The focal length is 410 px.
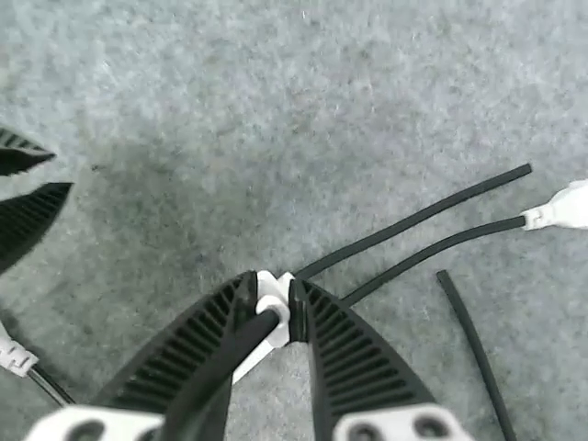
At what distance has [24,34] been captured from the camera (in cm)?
19.7

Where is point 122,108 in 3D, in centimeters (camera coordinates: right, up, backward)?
(-8.6, 5.3, -19.8)

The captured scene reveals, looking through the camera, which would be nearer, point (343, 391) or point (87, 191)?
point (343, 391)

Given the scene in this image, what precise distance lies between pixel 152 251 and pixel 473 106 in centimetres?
17.6

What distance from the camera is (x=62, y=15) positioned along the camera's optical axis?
200 millimetres

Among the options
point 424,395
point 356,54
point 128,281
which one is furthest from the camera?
point 356,54

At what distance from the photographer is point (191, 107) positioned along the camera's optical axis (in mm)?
200

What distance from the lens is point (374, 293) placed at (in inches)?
7.84

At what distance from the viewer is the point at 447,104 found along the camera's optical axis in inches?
8.42

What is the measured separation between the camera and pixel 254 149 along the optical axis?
201 mm

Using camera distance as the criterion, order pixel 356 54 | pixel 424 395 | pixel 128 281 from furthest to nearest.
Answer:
pixel 356 54
pixel 128 281
pixel 424 395

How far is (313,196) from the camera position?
0.201 m

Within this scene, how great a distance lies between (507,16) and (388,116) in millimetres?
88

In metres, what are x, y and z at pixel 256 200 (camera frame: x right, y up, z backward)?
(-0.022, 0.010, -0.198)

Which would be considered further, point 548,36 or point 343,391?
point 548,36

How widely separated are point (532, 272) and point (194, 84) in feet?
0.628

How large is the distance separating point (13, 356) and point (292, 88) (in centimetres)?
17.3

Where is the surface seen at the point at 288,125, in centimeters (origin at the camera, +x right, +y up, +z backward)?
(-0.7, 4.7, -20.4)

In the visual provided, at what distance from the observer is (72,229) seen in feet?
0.622

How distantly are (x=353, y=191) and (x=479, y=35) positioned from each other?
0.109 metres

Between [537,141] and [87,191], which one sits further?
[537,141]

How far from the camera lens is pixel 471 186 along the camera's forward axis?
210mm

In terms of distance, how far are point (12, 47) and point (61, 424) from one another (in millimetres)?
198
